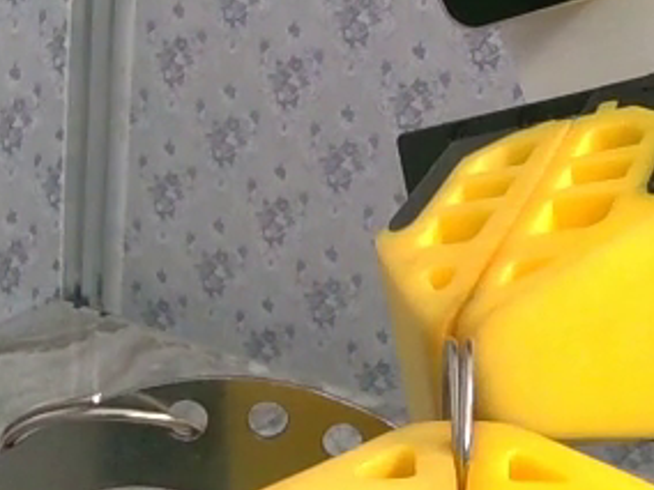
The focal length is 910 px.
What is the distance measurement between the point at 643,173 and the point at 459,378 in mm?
45

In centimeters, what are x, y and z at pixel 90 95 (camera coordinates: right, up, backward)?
(-21.7, 14.1, -86.2)

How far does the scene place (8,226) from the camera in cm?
83.7

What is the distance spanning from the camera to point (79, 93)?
0.861 metres

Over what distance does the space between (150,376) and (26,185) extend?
221mm

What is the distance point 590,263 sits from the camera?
0.110 metres

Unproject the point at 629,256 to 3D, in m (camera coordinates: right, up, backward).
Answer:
(0.038, -0.002, -0.111)

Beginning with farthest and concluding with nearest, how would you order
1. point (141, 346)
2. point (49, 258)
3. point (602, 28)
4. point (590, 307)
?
1. point (49, 258)
2. point (141, 346)
3. point (602, 28)
4. point (590, 307)

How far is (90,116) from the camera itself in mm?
868

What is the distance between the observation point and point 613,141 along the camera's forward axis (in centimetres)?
14.4

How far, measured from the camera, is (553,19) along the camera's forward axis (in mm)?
182

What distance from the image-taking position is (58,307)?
2.879 feet

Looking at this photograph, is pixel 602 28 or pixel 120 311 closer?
pixel 602 28

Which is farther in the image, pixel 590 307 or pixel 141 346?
pixel 141 346

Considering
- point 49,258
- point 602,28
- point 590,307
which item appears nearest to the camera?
point 590,307

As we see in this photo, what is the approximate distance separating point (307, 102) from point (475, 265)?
68.9 cm

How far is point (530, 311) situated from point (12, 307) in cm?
82.2

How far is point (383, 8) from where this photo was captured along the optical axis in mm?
744

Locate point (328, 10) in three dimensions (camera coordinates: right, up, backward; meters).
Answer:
(0.001, 0.201, -0.765)

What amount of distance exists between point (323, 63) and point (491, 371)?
2.280 feet

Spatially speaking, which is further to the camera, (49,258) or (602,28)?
(49,258)

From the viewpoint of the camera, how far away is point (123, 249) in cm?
92.5

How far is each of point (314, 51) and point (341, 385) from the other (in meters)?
0.291
